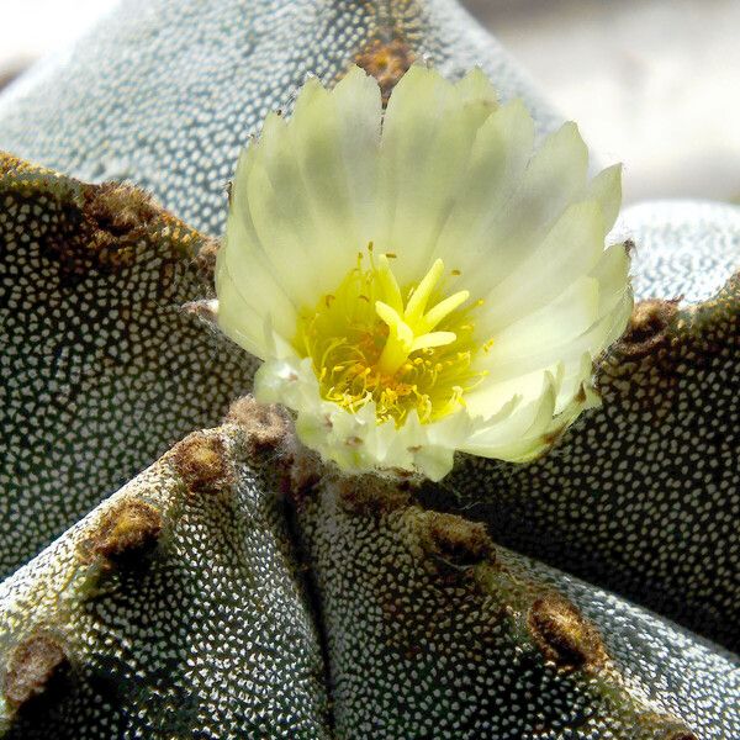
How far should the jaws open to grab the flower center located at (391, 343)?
Approximately 1.8cm
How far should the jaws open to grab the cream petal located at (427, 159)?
Approximately 0.9cm
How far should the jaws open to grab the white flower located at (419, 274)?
Approximately 4.3cm
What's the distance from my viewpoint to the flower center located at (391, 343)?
Approximately 17.1cm
